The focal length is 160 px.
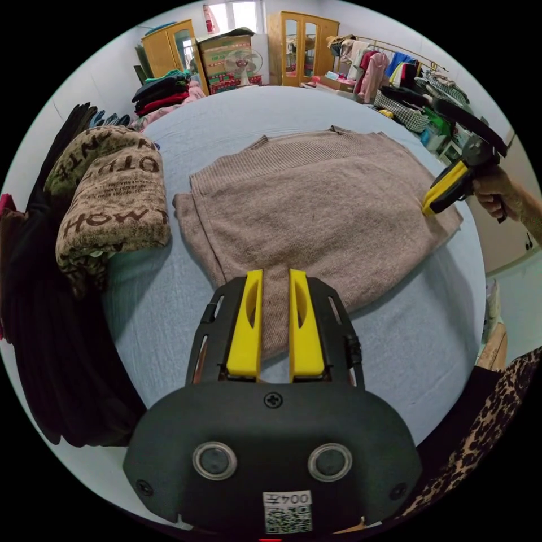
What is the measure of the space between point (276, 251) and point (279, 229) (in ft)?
0.09

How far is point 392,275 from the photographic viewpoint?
166mm

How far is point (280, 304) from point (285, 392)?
13.0cm

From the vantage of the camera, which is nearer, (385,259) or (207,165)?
(385,259)

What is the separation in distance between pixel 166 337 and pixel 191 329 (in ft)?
0.14

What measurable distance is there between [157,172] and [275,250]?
23.3 centimetres

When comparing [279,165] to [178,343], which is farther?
[279,165]

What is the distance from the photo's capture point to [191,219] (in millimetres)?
196

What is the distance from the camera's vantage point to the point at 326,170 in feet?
0.70

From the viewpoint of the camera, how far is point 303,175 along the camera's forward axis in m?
0.21

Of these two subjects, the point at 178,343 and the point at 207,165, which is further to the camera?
the point at 207,165

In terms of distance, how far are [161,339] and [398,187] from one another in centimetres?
45.7

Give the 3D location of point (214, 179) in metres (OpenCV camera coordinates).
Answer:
(-0.095, -0.155, 0.217)

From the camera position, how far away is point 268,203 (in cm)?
19.8

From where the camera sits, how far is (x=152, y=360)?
16.5 centimetres

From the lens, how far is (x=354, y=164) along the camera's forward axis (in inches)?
8.86

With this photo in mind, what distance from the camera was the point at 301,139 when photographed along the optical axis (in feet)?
0.83

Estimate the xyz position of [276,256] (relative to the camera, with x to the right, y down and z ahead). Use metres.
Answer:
(0.003, -0.023, 0.185)

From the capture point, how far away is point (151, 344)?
171 mm

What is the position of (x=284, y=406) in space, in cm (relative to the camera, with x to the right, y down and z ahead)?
(0.4, 4.5, 4.4)

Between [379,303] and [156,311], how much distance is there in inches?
11.75
